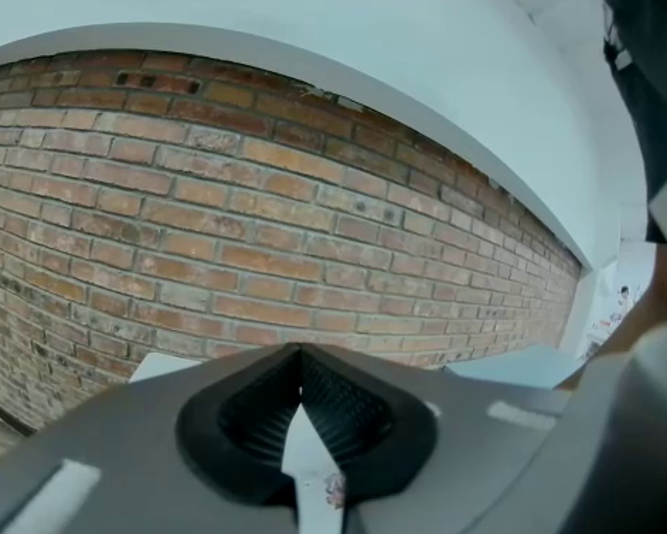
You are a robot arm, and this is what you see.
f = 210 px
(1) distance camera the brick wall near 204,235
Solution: 37.9 cm.
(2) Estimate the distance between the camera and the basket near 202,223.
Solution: I can't tell, because I don't see any basket.
